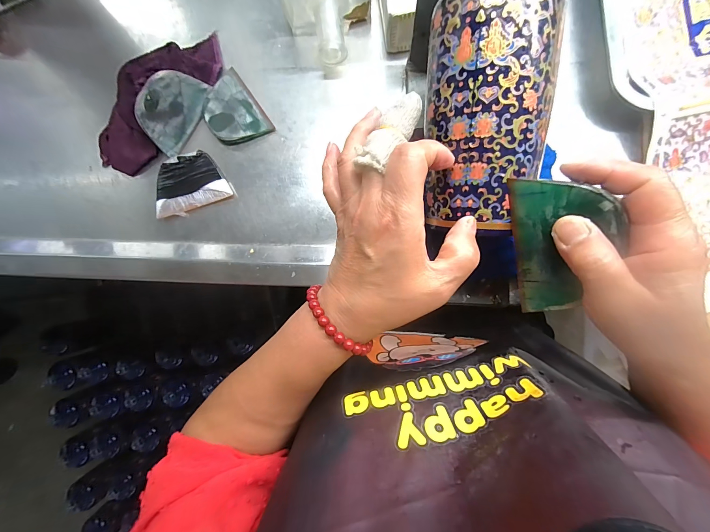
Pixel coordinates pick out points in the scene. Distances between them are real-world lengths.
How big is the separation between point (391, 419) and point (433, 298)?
0.282 feet

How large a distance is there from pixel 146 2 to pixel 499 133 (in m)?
0.44

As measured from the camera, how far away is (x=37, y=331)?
0.97 meters

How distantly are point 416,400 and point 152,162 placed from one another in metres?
0.37

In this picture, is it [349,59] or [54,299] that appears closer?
[349,59]

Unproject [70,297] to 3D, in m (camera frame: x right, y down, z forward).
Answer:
(-1.031, 0.115, 1.094)

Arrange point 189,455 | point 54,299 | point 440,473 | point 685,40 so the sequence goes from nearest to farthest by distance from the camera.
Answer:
point 440,473, point 189,455, point 685,40, point 54,299

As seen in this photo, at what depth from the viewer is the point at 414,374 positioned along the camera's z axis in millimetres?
231

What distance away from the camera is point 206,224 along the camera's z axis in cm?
33.3

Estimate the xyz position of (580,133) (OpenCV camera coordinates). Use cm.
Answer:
(25.7, -15.1, 34.4)

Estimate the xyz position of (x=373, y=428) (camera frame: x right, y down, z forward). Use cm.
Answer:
(1.2, 10.5, 19.3)

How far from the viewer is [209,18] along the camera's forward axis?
345 mm

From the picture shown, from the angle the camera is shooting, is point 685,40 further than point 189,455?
Yes

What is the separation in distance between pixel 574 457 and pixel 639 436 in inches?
4.00

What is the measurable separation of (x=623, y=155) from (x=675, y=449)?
275 millimetres

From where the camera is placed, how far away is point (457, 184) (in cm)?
20.3

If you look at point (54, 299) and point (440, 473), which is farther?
point (54, 299)

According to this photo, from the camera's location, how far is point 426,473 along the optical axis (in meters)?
0.17

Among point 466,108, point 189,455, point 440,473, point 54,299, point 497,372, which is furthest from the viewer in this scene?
point 54,299

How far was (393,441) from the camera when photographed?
0.605 feet

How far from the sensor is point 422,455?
17.6 cm

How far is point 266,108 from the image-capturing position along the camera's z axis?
1.077 feet
